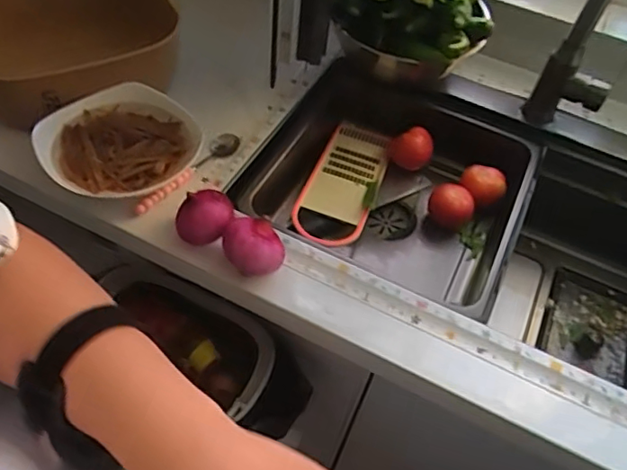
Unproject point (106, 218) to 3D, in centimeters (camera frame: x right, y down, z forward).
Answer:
(-25.6, -2.0, 68.6)

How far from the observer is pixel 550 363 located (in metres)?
0.621

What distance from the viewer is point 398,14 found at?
78.5 cm

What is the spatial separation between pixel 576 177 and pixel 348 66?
427 mm

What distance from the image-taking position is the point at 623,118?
3.170ft

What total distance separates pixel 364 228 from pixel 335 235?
74mm

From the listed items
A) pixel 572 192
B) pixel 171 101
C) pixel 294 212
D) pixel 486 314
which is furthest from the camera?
pixel 572 192

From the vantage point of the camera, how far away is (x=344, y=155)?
94.0 cm

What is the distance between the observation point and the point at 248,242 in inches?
23.75

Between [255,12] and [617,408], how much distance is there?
0.932 m

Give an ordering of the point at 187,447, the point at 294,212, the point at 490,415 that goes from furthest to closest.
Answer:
the point at 294,212, the point at 490,415, the point at 187,447

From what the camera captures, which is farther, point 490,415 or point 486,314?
point 486,314

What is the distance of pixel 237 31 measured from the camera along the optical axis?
116.7 centimetres

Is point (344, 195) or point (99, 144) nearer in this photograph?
point (99, 144)

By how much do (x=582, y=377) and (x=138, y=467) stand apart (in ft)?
1.662

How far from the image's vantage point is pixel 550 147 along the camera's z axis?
3.030 feet

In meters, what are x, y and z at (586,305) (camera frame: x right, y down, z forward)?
(0.466, 0.122, 0.959)

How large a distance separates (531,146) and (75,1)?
2.489ft

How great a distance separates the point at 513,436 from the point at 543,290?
1.338 feet

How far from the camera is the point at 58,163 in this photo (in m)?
0.683

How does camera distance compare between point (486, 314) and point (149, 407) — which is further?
point (486, 314)

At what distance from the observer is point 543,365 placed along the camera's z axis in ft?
2.030

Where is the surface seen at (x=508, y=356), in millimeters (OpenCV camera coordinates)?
(216, 134, 619)
